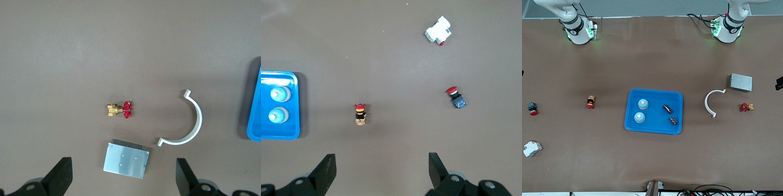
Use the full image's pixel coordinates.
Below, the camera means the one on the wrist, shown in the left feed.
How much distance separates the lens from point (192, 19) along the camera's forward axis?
512 mm

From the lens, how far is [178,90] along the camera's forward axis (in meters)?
0.55

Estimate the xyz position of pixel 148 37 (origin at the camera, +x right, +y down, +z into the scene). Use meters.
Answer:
(0.054, -0.179, 0.526)

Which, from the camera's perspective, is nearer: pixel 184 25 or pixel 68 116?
pixel 184 25

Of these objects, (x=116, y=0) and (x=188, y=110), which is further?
(x=188, y=110)

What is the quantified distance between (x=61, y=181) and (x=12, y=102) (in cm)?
56.1

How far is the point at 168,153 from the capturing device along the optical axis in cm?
58.4

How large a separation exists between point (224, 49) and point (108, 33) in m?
0.35

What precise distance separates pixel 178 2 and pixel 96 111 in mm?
412

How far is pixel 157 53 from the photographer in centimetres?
53.2

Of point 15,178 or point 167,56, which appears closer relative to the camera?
point 167,56

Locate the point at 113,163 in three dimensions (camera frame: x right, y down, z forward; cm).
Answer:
(-5.4, 20.7, 55.8)

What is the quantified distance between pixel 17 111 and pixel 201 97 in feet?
1.96

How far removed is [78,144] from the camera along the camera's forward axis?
59.4 centimetres

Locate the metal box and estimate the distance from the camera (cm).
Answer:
[125, 159], 55.3 cm

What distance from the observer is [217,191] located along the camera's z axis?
3.94 inches

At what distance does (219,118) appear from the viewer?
55.7cm

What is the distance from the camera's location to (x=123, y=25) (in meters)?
0.52
